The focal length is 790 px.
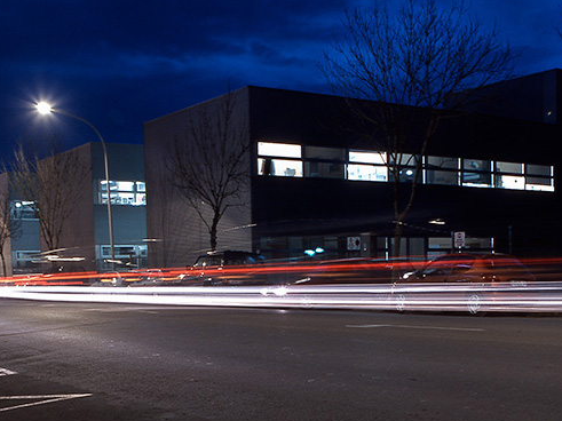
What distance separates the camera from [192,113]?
138ft

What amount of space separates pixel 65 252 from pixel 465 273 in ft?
126

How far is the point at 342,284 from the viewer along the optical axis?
28.4 m

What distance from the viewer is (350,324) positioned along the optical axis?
1655 centimetres

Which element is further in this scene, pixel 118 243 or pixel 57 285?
pixel 118 243

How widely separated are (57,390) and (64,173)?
47.9 meters

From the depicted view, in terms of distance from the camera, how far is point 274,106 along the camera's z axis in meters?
37.9

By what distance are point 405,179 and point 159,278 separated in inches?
512

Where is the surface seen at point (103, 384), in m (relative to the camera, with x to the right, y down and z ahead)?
(-2.15, 2.12, 10.05)

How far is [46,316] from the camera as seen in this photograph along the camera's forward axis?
846 inches

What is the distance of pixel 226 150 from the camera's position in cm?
3870

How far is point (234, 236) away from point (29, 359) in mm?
26152

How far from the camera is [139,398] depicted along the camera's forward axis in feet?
29.6

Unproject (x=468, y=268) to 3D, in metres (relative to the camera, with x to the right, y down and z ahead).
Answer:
(5.83, 1.80, 24.36)

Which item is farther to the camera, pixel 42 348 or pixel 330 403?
pixel 42 348

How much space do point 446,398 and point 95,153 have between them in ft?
156

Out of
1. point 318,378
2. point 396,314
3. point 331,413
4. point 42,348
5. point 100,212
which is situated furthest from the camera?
point 100,212

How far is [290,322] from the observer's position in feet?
57.6

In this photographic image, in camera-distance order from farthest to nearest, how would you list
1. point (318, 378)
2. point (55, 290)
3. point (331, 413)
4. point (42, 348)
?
point (55, 290), point (42, 348), point (318, 378), point (331, 413)

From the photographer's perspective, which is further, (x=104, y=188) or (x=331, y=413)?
(x=104, y=188)

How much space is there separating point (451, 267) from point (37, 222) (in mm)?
48388

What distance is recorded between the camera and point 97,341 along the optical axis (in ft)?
48.3

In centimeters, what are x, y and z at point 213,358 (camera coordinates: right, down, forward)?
(-96, 214, 1177)
